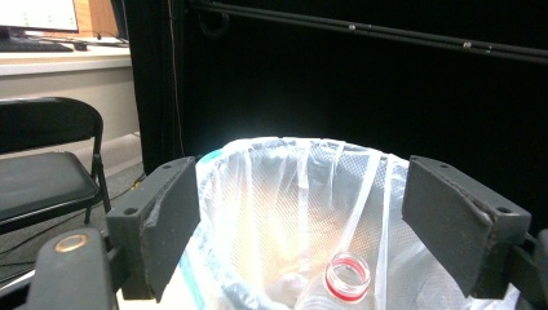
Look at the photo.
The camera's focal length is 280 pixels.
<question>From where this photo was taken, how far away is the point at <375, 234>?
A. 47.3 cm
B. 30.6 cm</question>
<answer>B</answer>
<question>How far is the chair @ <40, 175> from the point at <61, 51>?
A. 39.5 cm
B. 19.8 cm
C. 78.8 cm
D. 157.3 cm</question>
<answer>C</answer>
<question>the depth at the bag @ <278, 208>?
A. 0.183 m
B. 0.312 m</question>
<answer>B</answer>
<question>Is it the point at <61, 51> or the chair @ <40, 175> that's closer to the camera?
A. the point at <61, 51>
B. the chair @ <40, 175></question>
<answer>B</answer>
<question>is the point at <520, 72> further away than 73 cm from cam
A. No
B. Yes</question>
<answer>B</answer>
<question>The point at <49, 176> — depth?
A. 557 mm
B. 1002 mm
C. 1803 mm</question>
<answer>B</answer>
